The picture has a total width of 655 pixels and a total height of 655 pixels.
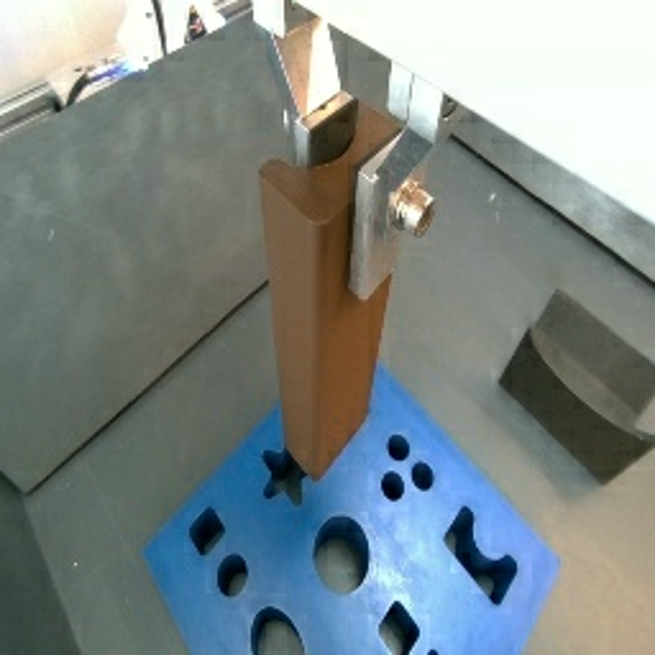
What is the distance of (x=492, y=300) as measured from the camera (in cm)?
48.0

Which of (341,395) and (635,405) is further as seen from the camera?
(635,405)

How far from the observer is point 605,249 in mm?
520

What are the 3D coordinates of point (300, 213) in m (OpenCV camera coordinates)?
(-0.006, -0.027, 0.126)

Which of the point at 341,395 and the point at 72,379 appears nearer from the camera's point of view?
the point at 341,395

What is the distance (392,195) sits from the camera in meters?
0.119

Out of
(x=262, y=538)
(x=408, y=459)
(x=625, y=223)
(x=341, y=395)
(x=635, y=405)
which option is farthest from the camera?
(x=625, y=223)

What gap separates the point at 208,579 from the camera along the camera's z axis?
29.5 cm

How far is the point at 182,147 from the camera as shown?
1.096ft

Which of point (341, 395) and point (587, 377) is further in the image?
point (587, 377)

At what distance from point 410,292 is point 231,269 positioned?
0.693 ft

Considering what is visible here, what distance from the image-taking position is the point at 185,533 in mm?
309

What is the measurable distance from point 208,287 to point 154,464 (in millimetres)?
143

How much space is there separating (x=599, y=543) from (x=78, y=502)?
0.477 metres

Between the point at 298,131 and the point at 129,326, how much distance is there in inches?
11.95

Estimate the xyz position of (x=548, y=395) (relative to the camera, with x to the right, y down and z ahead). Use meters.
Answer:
(0.221, 0.047, 0.384)

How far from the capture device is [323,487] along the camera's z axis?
1.077ft

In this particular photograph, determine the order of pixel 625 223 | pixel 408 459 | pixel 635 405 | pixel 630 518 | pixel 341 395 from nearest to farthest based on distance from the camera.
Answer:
pixel 341 395, pixel 408 459, pixel 630 518, pixel 635 405, pixel 625 223

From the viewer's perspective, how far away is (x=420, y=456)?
340 millimetres

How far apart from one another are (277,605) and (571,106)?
295 mm

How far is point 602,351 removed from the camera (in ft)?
1.375

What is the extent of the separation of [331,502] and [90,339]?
0.235 metres

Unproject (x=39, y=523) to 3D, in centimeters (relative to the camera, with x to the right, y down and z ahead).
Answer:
(-25.4, 13.1, 35.9)
